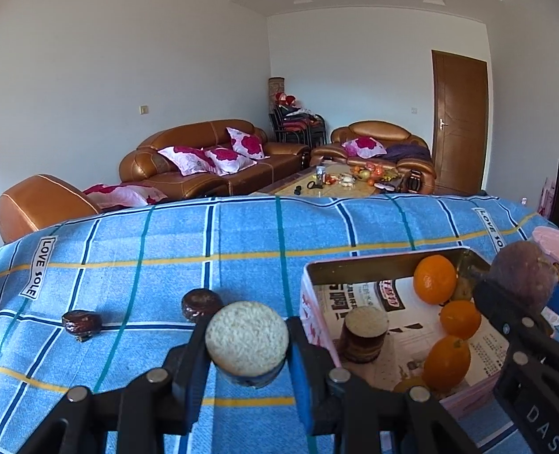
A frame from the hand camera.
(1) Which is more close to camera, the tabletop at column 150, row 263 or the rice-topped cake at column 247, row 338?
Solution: The rice-topped cake.
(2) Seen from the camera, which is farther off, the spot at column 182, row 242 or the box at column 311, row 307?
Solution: The spot at column 182, row 242.
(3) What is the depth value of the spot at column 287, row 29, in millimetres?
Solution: 3632 mm.
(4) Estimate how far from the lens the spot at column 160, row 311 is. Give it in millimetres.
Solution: 228 mm.
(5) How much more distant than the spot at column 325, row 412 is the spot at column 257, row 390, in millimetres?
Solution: 97 mm.
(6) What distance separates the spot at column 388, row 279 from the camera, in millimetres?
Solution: 254 mm.
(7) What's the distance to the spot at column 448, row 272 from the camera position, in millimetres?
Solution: 220 mm.
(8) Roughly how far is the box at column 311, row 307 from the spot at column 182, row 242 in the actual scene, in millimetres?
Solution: 167 mm.
